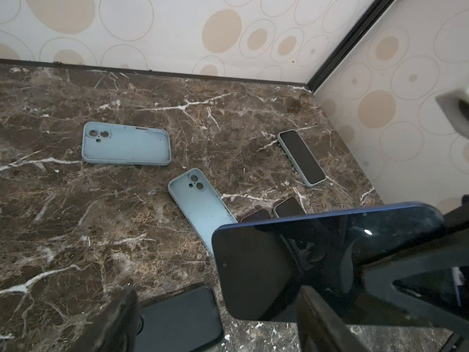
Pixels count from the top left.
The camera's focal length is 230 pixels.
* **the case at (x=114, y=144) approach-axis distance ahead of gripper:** 33.2 cm
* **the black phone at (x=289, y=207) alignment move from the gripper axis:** Right: 15.9 cm; down: 19.9 cm
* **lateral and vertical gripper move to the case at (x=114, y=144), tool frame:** Left: 17.8 cm; down: 6.2 cm
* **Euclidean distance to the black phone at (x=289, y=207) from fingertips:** 42.5 cm
